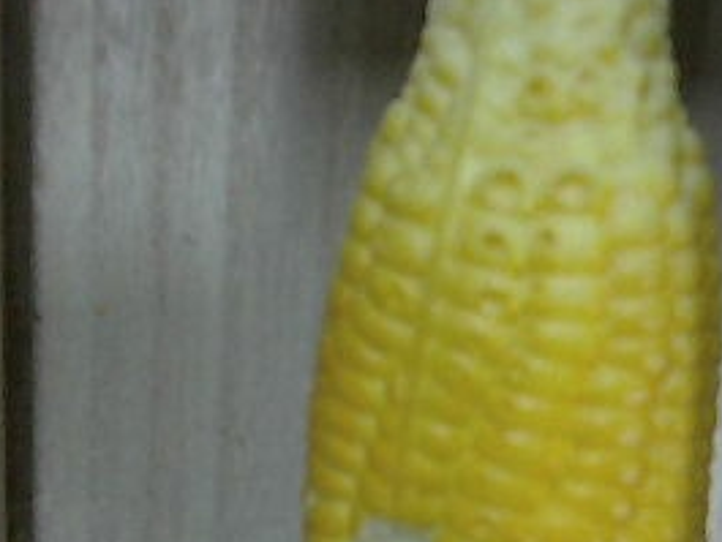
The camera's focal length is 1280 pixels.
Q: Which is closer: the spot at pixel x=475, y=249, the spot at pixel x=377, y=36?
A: the spot at pixel x=475, y=249
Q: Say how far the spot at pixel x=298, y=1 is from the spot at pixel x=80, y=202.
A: 3.7cm
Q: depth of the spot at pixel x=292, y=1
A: 15.7cm
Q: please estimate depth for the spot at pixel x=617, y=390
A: 11.5cm
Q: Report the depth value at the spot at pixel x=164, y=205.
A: 16.4cm
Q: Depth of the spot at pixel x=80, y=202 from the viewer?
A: 16.3cm
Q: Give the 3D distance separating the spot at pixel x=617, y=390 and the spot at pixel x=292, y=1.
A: 6.9cm
